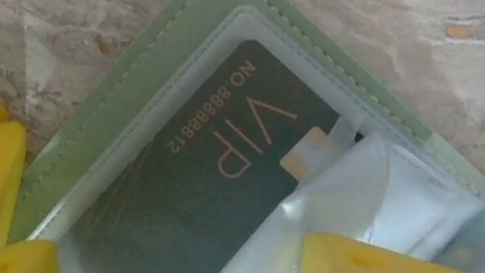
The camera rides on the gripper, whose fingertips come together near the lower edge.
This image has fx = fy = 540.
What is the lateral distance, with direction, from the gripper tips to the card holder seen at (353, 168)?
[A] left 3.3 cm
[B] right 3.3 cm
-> B
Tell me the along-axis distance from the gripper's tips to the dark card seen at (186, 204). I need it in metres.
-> 0.022 m.
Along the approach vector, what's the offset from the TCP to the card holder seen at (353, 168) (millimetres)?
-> 12 mm.
